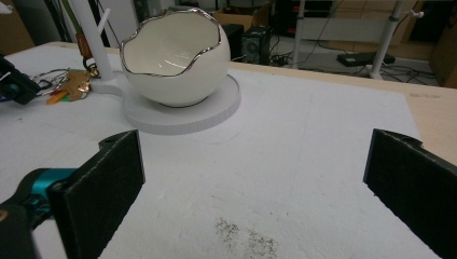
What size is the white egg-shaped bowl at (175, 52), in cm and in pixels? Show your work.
True size ≈ 12.2 cm
Edges: (128, 79), (226, 38)
Apparent size = √((226 - 128)² + (79 - 38)²) = 106 px
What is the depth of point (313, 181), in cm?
21.2
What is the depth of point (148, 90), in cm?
26.5
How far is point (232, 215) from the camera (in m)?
0.189
